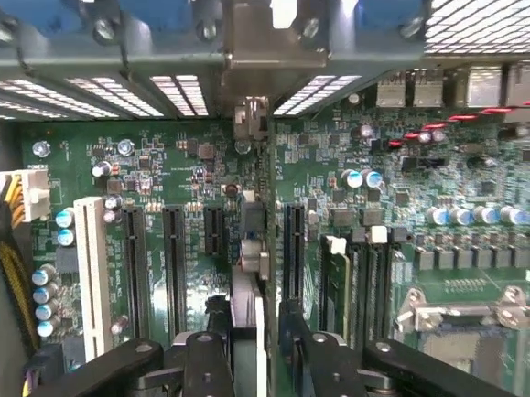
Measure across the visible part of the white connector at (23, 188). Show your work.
Actual size ≈ 2.3 cm
Endpoints: (22, 169), (27, 221)
Size in pixels = sqrt((27 - 22)^2 + (221 - 169)^2) = 52 px
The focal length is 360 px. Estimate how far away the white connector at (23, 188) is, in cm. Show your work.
Depth = focal length * actual size / size in pixels = 360 * 2.3 / 52 = 15.9 cm
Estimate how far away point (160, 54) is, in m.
0.073
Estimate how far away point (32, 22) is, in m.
0.064
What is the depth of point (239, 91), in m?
0.104
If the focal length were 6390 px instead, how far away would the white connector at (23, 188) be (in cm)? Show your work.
Depth = focal length * actual size / size in pixels = 6390 * 2.3 / 52 = 282.6 cm
